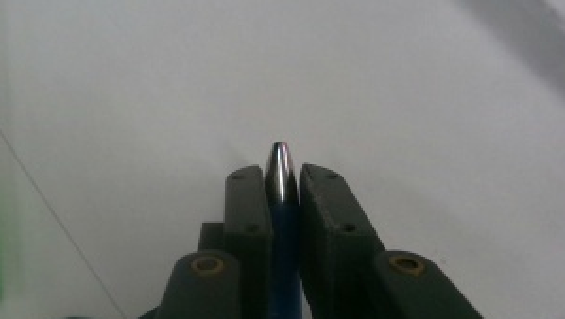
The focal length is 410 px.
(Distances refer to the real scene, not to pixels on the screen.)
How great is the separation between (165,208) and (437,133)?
93 millimetres

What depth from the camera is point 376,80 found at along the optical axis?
14.5 centimetres

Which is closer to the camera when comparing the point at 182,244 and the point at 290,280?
the point at 290,280

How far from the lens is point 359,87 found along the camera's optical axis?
14.4 centimetres

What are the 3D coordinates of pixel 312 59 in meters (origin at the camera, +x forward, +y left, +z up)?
(0.146, -0.010, 0.035)

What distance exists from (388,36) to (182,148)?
0.08 metres

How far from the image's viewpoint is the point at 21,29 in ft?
0.48

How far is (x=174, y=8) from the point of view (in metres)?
0.15

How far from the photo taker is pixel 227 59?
0.14m

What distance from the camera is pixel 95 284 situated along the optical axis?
12.4 cm

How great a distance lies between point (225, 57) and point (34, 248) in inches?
3.57

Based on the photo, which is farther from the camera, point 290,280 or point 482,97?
point 482,97

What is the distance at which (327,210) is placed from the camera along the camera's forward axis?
0.08m

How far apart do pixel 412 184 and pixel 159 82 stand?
9.2 cm

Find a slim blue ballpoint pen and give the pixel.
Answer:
(280,270)

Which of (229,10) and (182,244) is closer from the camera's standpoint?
(182,244)

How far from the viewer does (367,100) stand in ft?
0.47

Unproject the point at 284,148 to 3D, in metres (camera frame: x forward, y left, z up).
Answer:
(0.106, 0.000, 0.003)
